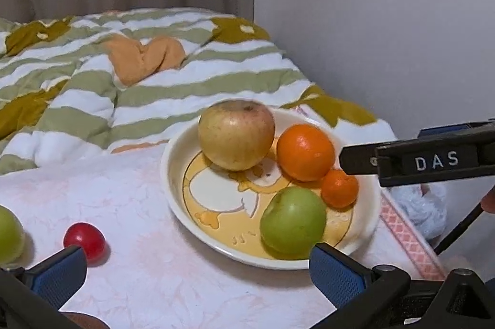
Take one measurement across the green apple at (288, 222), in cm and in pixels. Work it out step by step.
True span ≈ 5.0 cm
Endpoints: (261, 215), (324, 232)
Apparent span = √((324 - 261)² + (232 - 215)²) = 65 px
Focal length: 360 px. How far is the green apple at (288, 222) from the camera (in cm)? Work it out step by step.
Depth = focal length × true span / apparent span = 360 × 5.0 / 65 = 27.7 cm
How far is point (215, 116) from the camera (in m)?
0.320
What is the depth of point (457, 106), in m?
0.617
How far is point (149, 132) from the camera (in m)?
0.690
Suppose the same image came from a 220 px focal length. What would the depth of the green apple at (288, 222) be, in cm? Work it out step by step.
Depth = focal length × true span / apparent span = 220 × 5.0 / 65 = 16.9 cm
